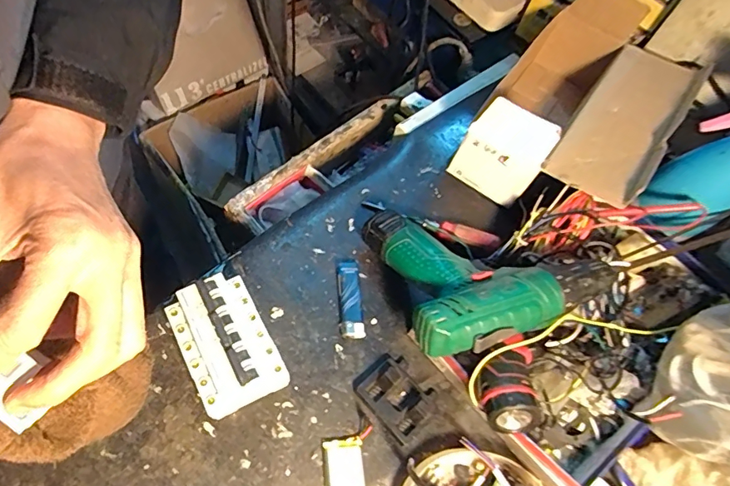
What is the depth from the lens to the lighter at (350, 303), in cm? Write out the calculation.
Edge pixels: (345, 259), (353, 339)
Physical span across the view ≈ 8.3 cm
Apparent span = √((353 − 345)² + (339 − 259)²) = 80 px
Focal length ≈ 480 px
Distance from the camera = focal length × physical span / apparent span = 480 × 8.3 / 80 = 49.8 cm
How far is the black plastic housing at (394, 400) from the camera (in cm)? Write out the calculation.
Edge pixels: (367, 367), (423, 429)
Physical span across the view ≈ 7.8 cm
Apparent span = √((423 − 367)² + (429 − 367)²) = 84 px
Distance from the camera = focal length × physical span / apparent span = 480 × 7.8 / 84 = 44.6 cm
